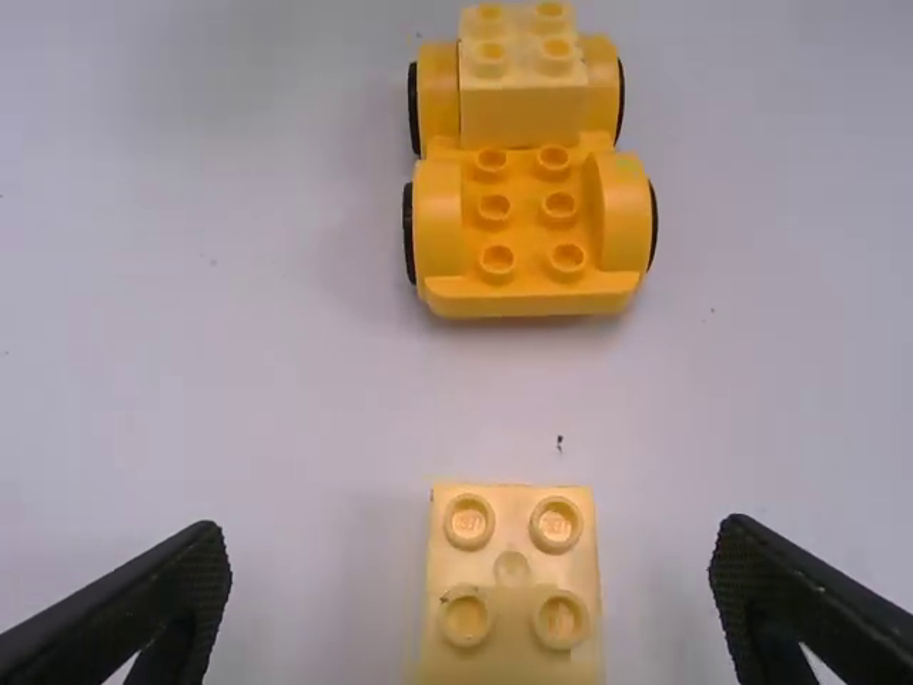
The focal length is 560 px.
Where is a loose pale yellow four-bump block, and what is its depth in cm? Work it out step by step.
Pixel: (512, 607)
Edge pixels: (425, 583), (599, 583)
Size in the image = 599 - 425 = 174 px
Real size ≈ 3.2 cm
Distance from the camera = focal length * real size / size in the image = 560 * 3.2 / 174 = 10.3 cm
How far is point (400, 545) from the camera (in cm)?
12.3
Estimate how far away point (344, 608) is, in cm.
11.7
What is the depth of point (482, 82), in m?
0.138
